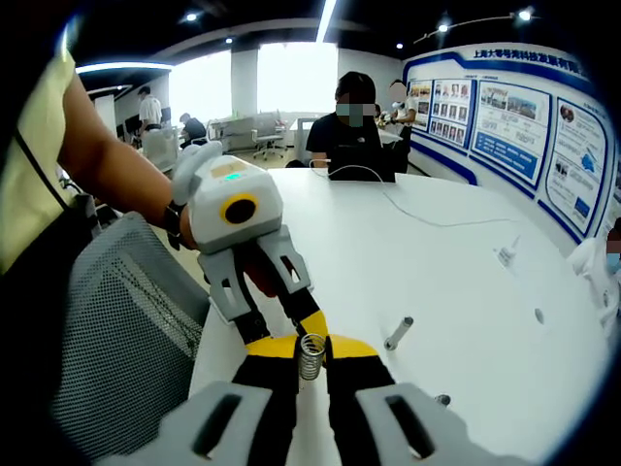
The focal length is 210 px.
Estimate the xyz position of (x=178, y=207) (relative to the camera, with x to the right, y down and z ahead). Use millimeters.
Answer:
(-153, -37, 192)

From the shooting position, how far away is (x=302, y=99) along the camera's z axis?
365.5 cm

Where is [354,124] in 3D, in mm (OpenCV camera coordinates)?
(187, -530, 822)

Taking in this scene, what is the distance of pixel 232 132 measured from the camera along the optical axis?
12.777 feet

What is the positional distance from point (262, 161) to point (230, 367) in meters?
3.938

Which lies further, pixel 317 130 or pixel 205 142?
pixel 205 142

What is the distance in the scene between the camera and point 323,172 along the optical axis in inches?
27.24

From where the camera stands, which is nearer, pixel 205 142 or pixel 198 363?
pixel 198 363

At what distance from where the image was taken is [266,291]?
0.668 ft

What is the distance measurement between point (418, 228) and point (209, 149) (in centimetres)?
42.9

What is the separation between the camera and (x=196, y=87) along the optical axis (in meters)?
3.119

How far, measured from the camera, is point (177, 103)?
10.585 feet

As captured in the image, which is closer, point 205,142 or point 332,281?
point 332,281

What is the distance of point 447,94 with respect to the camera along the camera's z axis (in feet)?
6.820

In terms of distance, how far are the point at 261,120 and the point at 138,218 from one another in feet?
14.748

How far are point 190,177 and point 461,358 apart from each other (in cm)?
35.0

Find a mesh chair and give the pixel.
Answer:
[126,320]

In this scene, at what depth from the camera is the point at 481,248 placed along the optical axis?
1.202 feet
